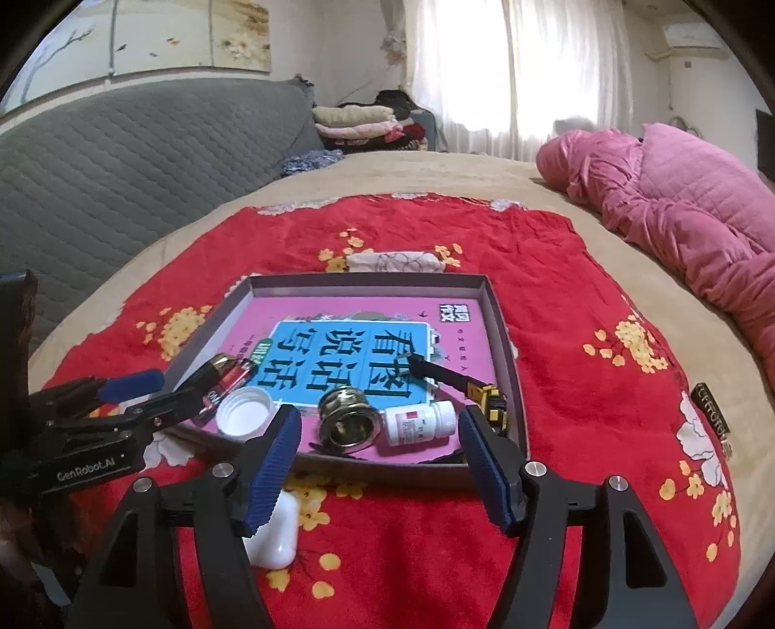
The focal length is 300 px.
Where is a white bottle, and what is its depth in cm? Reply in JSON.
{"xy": [418, 422], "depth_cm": 18.7}
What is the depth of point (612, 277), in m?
0.39
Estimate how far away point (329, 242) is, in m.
0.46
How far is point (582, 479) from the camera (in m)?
0.16
